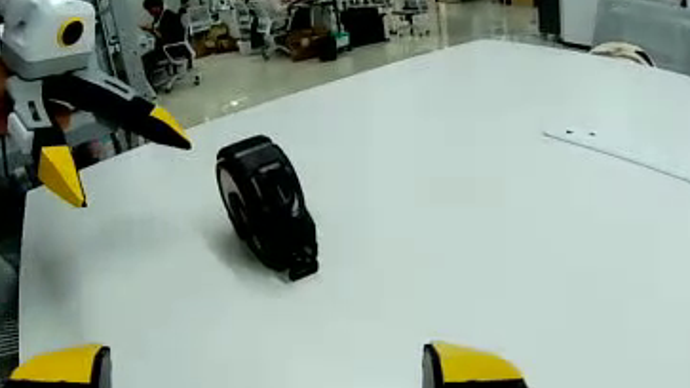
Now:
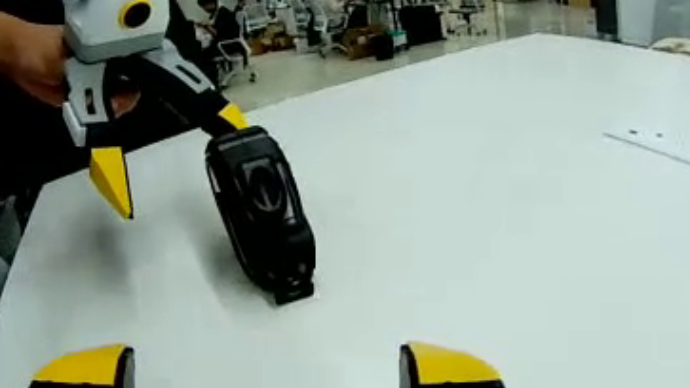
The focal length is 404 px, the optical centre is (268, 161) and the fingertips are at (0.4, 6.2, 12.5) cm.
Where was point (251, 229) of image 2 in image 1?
[267, 220]
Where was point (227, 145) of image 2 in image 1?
[242, 153]
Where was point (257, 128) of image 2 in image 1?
[262, 137]
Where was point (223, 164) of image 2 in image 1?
[239, 168]
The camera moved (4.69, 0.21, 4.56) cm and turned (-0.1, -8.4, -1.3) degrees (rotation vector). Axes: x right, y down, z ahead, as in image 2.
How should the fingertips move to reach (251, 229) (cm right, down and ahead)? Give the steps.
Match in image 1: (267, 220)
Lens distortion: small
Without the rotation = (267, 220) rotated by (0.1, 8.4, 1.3) degrees = (325, 221)
Shift in x = 325 − 251 = 74 px
Pixels from centre = 325 − 268 = 57 px
Depth = (focal length × move right − pixels from centre × move ahead) ÷ shift = (404 × 4.69 − 57 × 4.56) ÷ 74 = (1894.76 − 259.92) ÷ 74 = 1634.84 ÷ 74 = 22.1 cm
Right of the camera = (x − centre x) × depth ÷ focal length = (251 − 268) × 22.1 ÷ 404 = -0.9 cm
Down from the camera = (y − centre y) × depth ÷ focal length = (229 − 161) × 22.1 ÷ 404 = 3.7 cm
From the fingertips = (right, down, depth) − fingertips = (-0.9, 3.7, 22.1) − (0.4, 6.2, 12.5) = (-1.3, -2.5, 9.6) cm
Between the fingers? no
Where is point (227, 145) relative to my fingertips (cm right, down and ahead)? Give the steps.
Match in image 1: (242, 153)
Lens distortion: small
Without the rotation = (242, 153) rotated by (0.1, 8.4, 1.3) degrees = (302, 152)
Shift in x = 302 − 227 = 75 px
Pixels from centre = 302 − 268 = 34 px
Depth = (focal length × move right − pixels from centre × move ahead) ÷ shift = (404 × 4.69 − 34 × 4.56) ÷ 75 = (1894.76 − 155.04) ÷ 75 = 1739.72 ÷ 75 = 23.2 cm
Right of the camera = (x − centre x) × depth ÷ focal length = (227 − 268) × 23.2 ÷ 404 = -2.4 cm
Down from the camera = (y − centre y) × depth ÷ focal length = (145 − 161) × 23.2 ÷ 404 = -0.9 cm
From the fingertips = (right, down, depth) − fingertips = (-2.4, -0.9, 23.2) − (0.4, 6.2, 12.5) = (-2.8, -7.1, 10.7) cm
Between the fingers? no
